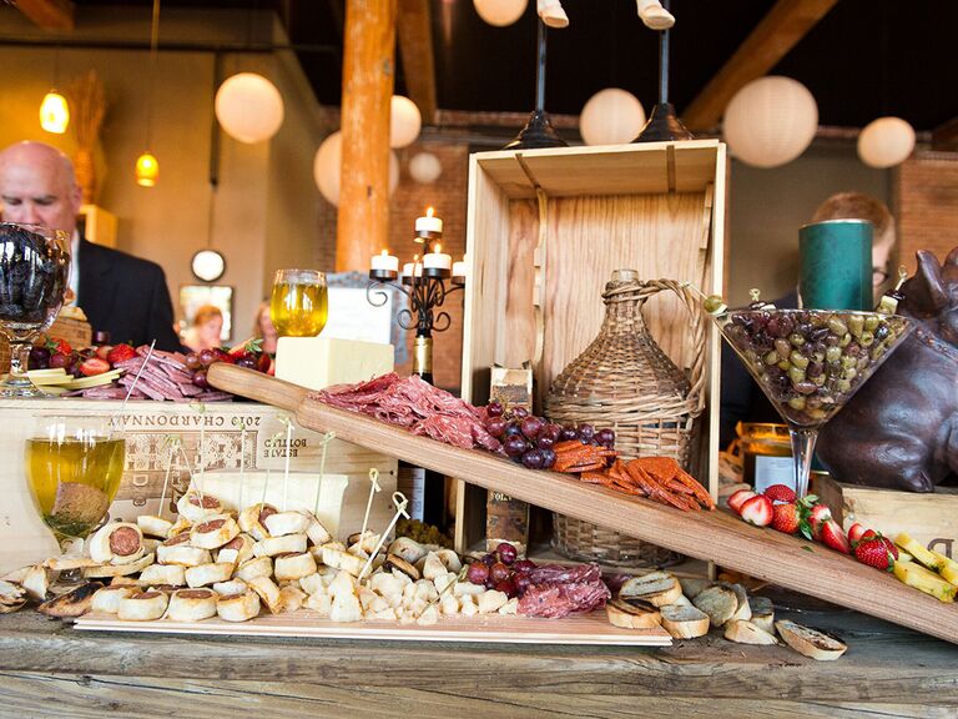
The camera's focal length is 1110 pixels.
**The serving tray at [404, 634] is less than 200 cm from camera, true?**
Yep.

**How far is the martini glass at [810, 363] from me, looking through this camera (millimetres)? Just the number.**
1090

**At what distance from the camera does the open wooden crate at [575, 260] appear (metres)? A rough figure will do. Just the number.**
1.47

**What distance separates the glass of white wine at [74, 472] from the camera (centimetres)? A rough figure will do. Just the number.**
105

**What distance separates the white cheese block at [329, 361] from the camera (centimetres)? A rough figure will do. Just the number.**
123

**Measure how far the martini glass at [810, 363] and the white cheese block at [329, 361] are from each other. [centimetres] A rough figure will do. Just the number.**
51

